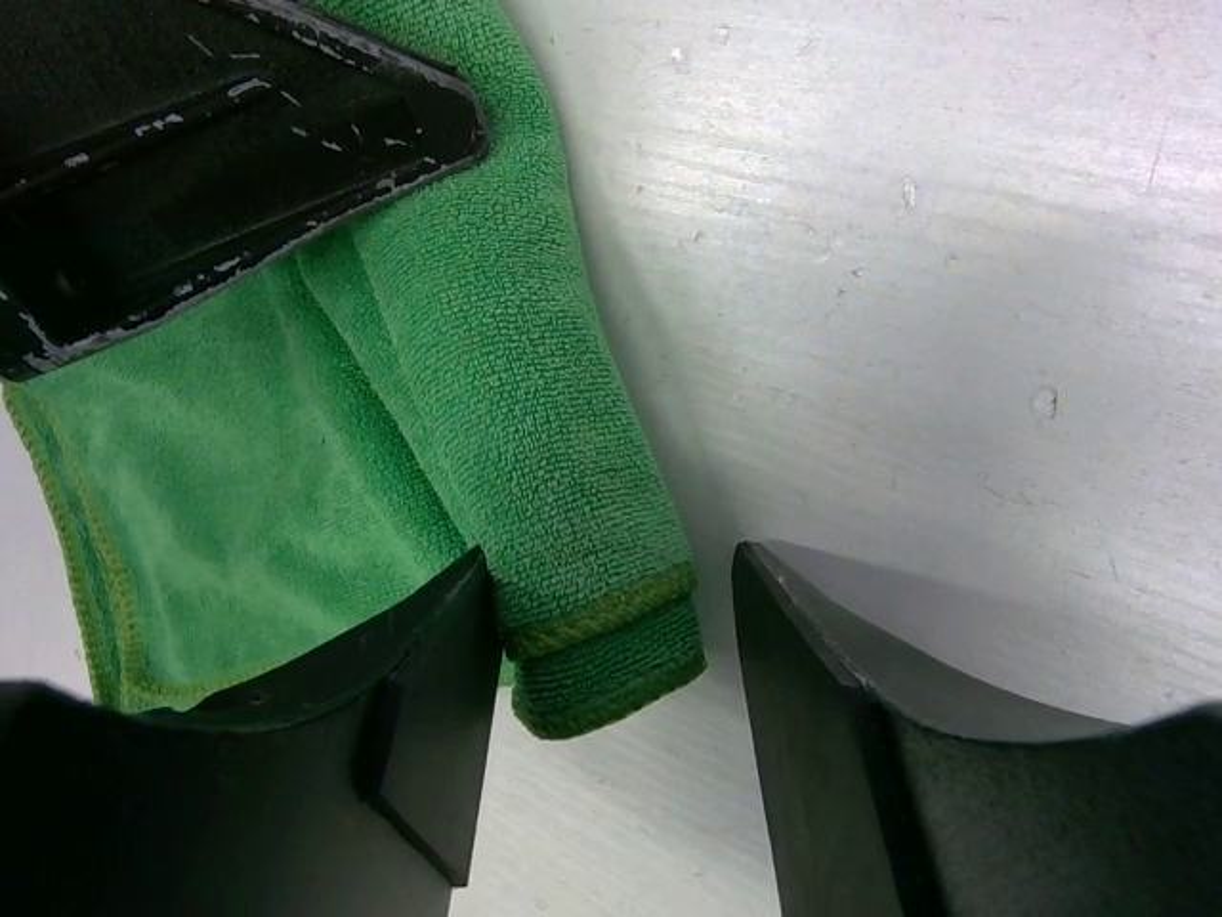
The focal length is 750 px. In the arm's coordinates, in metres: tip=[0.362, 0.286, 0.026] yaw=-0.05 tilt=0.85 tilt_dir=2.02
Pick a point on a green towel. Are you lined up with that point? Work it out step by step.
Green towel: at (401, 400)
Going straight down, the gripper lands at: (619, 560)
Gap right in the image ≈ -0.044 m
Gap up in the image ≈ 0.031 m
Image right, in the arm's axes = (cos(yaw), sin(yaw)) = (cos(-0.05), sin(-0.05)) = (0.999, -0.050)
Image up, in the arm's axes = (-sin(yaw), cos(yaw)) = (0.050, 0.999)
Move = gap right × image right + gap up × image up = -0.044 × (0.999, -0.050) + 0.031 × (0.050, 0.999) = (-0.042, 0.033) m
New position = tip + move = (0.362, 0.286) + (-0.042, 0.033) = (0.320, 0.319) m
Length of the move = √((-0.042)² + 0.033²) = 0.053 m
Lined up (within 0.02 m)? 0.053 ≥ 0.02, so no
